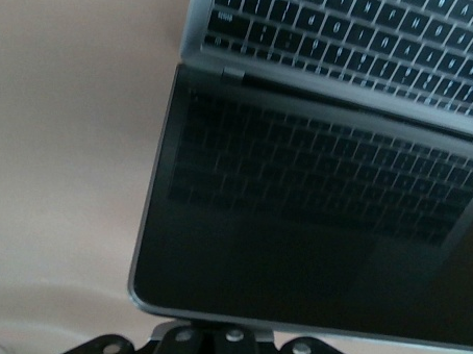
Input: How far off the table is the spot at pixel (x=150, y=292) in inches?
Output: It's 7.9 inches up.
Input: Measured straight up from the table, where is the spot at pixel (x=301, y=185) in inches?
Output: It's 4.8 inches up.
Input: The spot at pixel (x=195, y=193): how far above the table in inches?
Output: It's 5.7 inches up.
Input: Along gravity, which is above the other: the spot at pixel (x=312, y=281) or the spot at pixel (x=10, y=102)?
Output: It's the spot at pixel (x=312, y=281).
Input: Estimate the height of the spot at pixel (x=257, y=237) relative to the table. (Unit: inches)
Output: It's 6.5 inches up.
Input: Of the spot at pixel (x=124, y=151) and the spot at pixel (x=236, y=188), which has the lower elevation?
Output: The spot at pixel (x=124, y=151) is lower.
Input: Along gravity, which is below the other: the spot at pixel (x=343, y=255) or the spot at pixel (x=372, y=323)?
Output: It's the spot at pixel (x=343, y=255).
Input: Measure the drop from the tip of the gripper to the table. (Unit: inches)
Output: I'd estimate 7.1 inches.
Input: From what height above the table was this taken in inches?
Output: It's 11.0 inches up.
